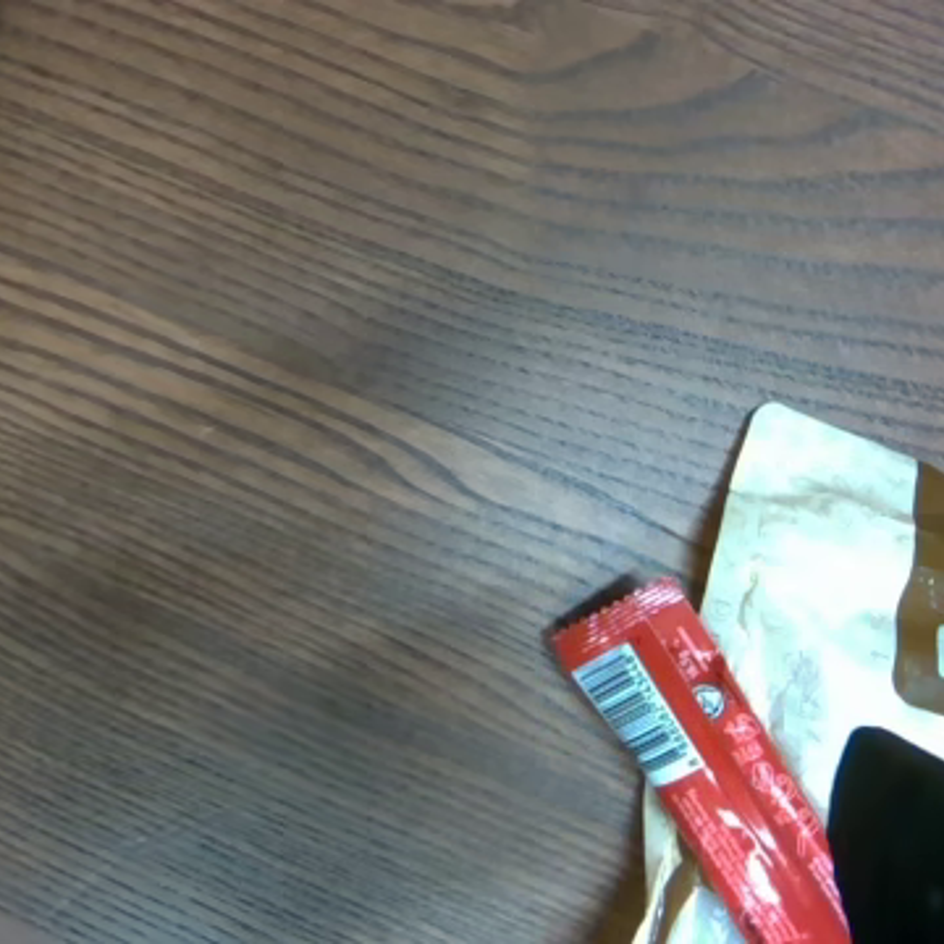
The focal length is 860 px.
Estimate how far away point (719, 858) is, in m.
0.198
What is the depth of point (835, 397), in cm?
22.2
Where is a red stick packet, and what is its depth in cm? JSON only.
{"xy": [643, 664], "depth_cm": 20.5}
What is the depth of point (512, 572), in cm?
22.1
